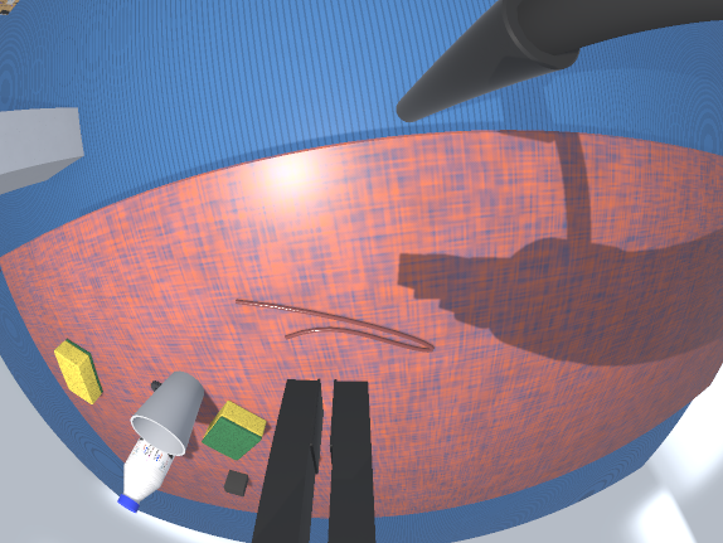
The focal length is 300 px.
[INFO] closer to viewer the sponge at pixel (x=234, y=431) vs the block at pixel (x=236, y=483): The sponge
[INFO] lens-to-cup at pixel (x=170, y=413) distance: 27.3 centimeters
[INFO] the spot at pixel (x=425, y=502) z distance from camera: 50.6 centimeters
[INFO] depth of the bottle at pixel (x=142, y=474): 25.4 centimeters
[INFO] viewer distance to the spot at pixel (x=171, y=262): 27.7 centimeters
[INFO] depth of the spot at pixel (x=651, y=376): 38.4 centimeters
